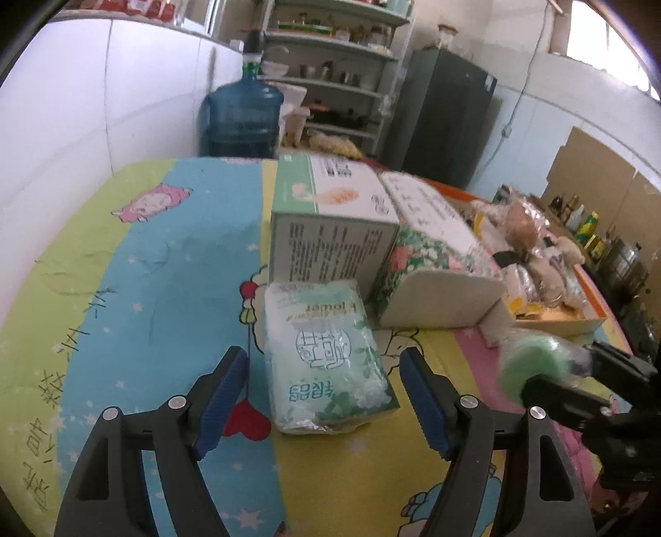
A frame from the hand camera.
[request] How far should the jaws open to grab the pale green tissue pack (inches)? Tell me briefly.
[reply] That'd be about 2.0 inches.
[request] depth of the colourful bedsheet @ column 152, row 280
Use inches. Tell me briefly.
[reply] About 5.8 inches from the camera.
